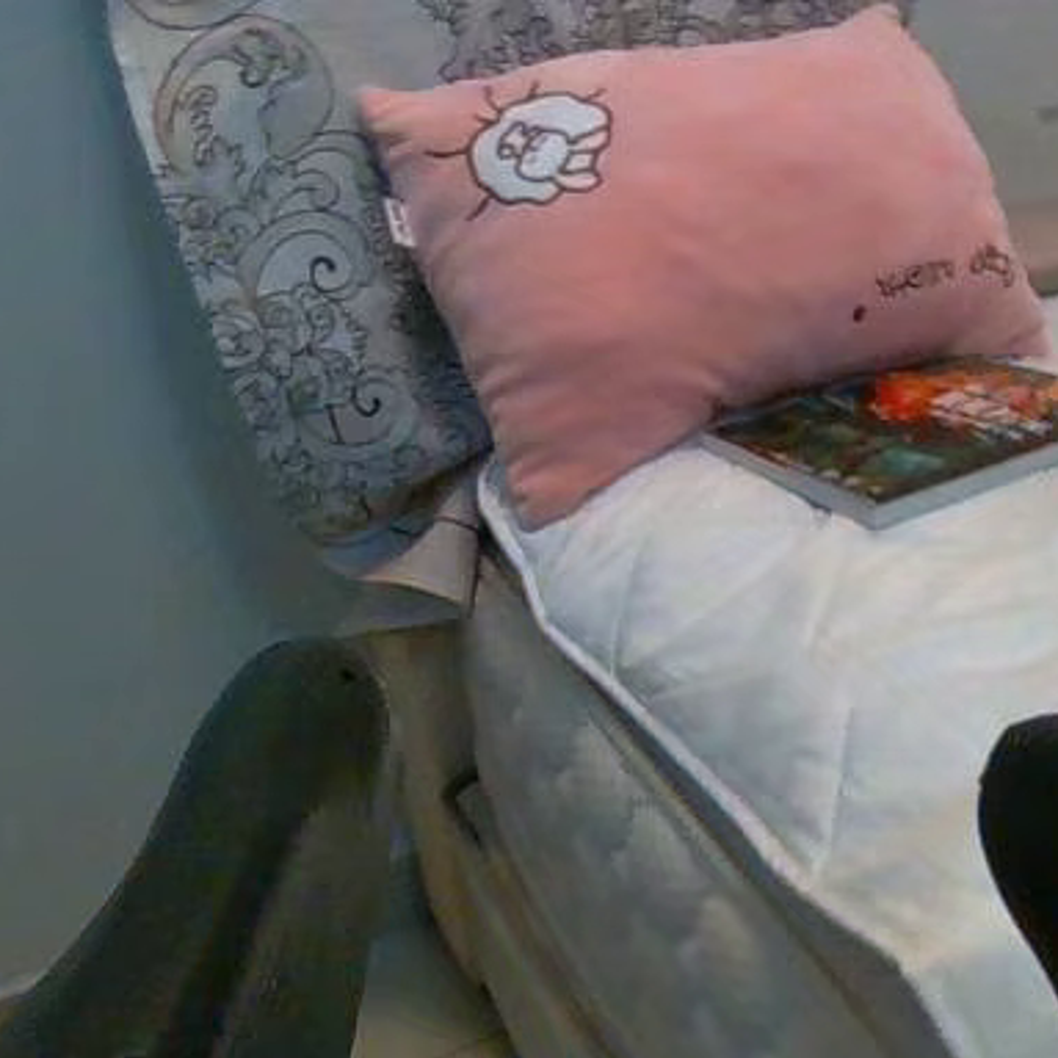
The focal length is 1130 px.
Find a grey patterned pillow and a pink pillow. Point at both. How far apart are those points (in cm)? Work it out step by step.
Grey patterned pillow: pixel (354, 399), depth ~ 68.0 cm
Pink pillow: pixel (669, 236), depth ~ 61.1 cm
Gap across the image ~ 20.1 cm
Depth gap = 68.0 - 61.1 = 6.9 cm
Distance = sqrt(gap across the image**2 + depth gap**2) = sqrt(20.1**2 + 6.9**2) = 21.3 cm
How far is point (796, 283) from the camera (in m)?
0.630
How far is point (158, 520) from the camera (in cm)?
85.7
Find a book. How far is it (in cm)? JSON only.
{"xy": [882, 448], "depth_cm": 58.6}
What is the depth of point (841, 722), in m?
0.441
